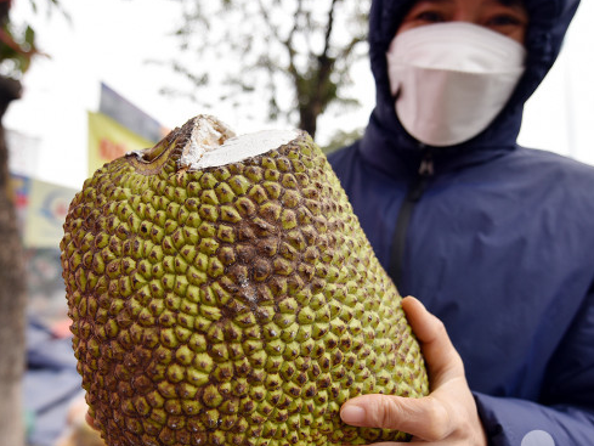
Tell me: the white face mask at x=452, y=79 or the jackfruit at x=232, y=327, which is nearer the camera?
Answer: the jackfruit
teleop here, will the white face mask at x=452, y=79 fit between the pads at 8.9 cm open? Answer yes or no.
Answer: no
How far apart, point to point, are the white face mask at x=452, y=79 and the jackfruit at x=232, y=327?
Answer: approx. 0.405 m
